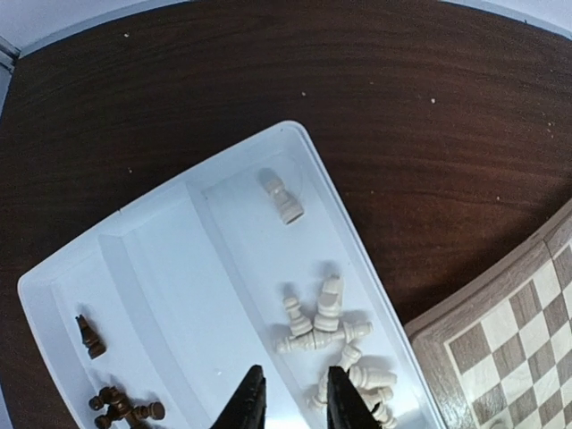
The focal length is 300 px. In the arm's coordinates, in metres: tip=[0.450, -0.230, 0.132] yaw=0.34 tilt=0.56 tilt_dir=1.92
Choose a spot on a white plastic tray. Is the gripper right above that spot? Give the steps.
White plastic tray: at (180, 279)
Spot straight below the gripper: (298, 323)
Gap right in the picture ≈ -0.090 m
Gap up in the picture ≈ 0.028 m
Picture right, in the arm's axes = (cos(yaw), sin(yaw)) = (cos(0.34), sin(0.34)) = (0.943, 0.333)
Picture up, in the arm's axes = (-sin(yaw), cos(yaw)) = (-0.333, 0.943)
Move = gap right × picture right + gap up × picture up = -0.090 × (0.943, 0.333) + 0.028 × (-0.333, 0.943) = (-0.094, -0.004) m
Goal = tip + move = (0.450, -0.230) + (-0.094, -0.004) = (0.356, -0.234) m
Length of the move = √((-0.094)² + (-0.004)²) = 0.094 m
Lined up (within 0.02 m)? 0.094 ≥ 0.02, so no
